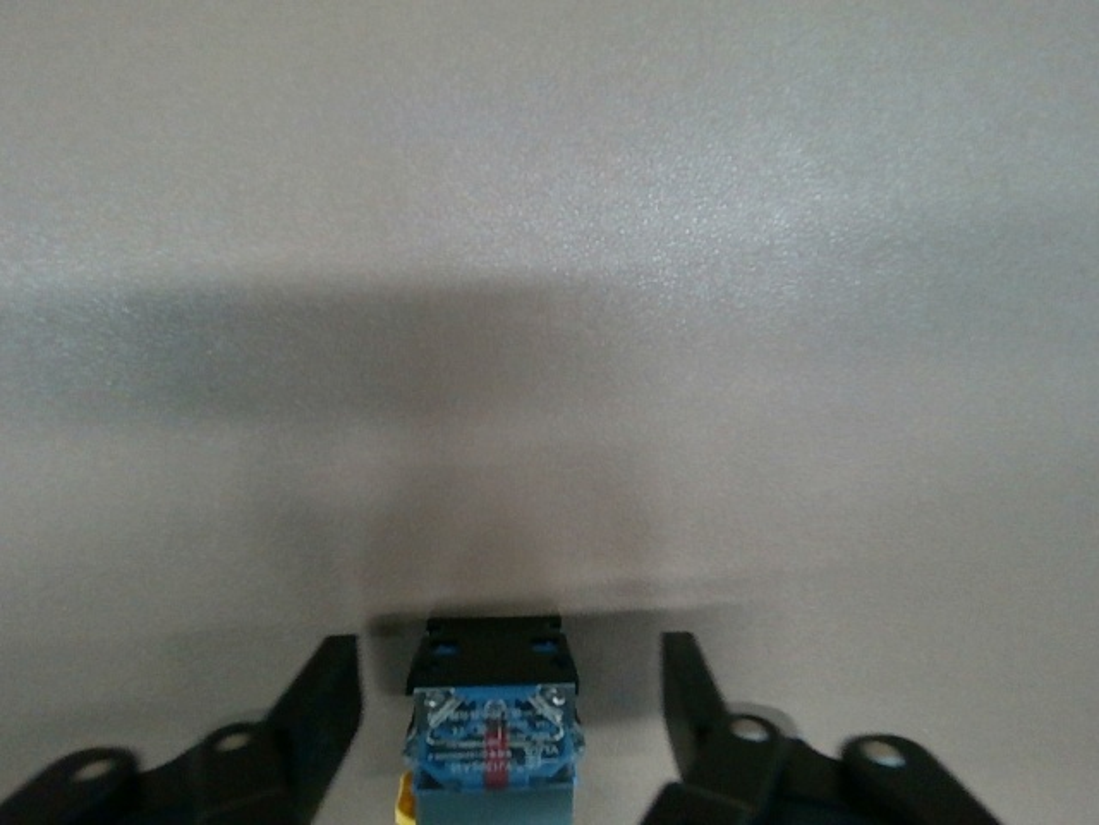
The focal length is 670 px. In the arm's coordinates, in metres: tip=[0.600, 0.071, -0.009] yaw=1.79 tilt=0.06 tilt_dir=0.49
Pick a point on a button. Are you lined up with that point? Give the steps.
Button: at (493, 722)
Spot straight below the gripper: (509, 657)
Error right in the image ≈ -0.002 m
Error up in the image ≈ 0.004 m
Image right, in the arm's axes = (cos(yaw), sin(yaw)) = (cos(1.79), sin(1.79)) = (-0.217, 0.976)
Image up, in the arm's axes = (-sin(yaw), cos(yaw)) = (-0.976, -0.217)
Move = error right · image right + error up · image up = -0.002 · (-0.217, 0.976) + 0.004 · (-0.976, -0.217) = (-0.003, -0.003) m
Target = tip + move = (0.600, 0.071) + (-0.003, -0.003) = (0.597, 0.068) m
Distance to move = √((-0.003)² + (-0.003)²) = 0.004 m
Lined up (within 0.02 m)? 0.004 < 0.02, so yes
